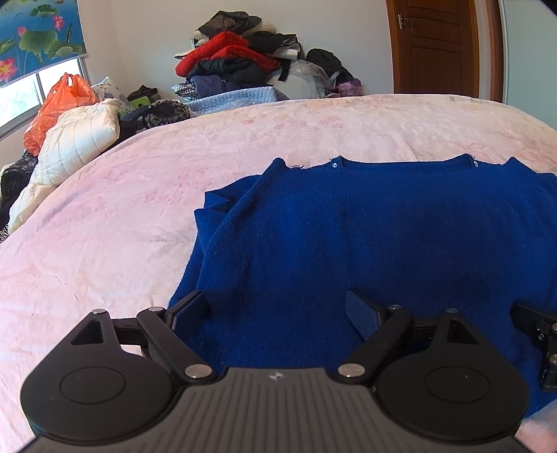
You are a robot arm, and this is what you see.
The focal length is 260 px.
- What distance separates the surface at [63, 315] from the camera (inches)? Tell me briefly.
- In this image, the depth of the surface at [63, 315] is roughly 7.0 inches.
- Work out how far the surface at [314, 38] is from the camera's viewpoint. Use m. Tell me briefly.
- The surface at [314, 38] lies at roughly 1.738 metres from the camera.
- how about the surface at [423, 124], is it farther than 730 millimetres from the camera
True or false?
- False.
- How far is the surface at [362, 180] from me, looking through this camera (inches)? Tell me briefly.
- The range from the camera to the surface at [362, 180] is 9.4 inches.
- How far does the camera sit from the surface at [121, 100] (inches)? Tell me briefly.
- The surface at [121, 100] is at a depth of 69.6 inches.
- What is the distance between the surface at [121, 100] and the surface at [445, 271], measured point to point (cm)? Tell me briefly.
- The estimated distance from the surface at [445, 271] to the surface at [121, 100] is 247.2 centimetres.
